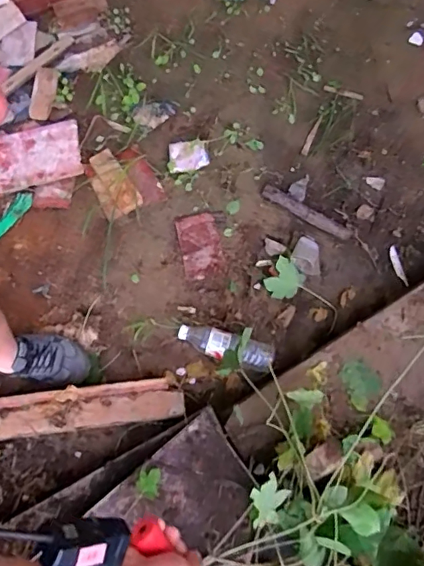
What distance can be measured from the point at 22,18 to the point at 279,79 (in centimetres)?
80.3

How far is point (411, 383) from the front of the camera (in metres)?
1.060

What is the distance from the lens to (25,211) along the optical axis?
1.215m

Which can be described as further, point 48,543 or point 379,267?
point 379,267

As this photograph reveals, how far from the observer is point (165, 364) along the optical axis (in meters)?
1.159

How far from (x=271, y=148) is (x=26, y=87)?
728 mm

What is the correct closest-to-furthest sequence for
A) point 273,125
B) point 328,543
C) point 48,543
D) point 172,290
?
1. point 48,543
2. point 328,543
3. point 172,290
4. point 273,125

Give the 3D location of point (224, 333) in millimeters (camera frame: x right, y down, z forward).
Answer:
(27, 106, 1122)

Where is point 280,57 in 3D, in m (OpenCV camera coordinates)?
(0.214, -0.703, 1.392)

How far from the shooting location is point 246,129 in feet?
4.304

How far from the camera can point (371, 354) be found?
3.538ft

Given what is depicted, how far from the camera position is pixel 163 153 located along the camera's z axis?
4.222 ft

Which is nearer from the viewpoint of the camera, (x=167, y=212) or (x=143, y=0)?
(x=167, y=212)

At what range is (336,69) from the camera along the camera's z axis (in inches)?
55.20

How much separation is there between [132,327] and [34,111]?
2.226ft

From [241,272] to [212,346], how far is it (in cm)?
20.7

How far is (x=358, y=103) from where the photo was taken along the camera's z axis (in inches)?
53.97

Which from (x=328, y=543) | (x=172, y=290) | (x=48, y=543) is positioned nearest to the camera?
(x=48, y=543)

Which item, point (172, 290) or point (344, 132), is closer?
point (172, 290)

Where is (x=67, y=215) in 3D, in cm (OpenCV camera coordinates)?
(-38.3, -18.3, 122.2)

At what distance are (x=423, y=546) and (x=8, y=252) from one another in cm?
106.3

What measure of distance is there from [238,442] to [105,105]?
0.927 meters

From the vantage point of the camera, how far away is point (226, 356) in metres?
1.135
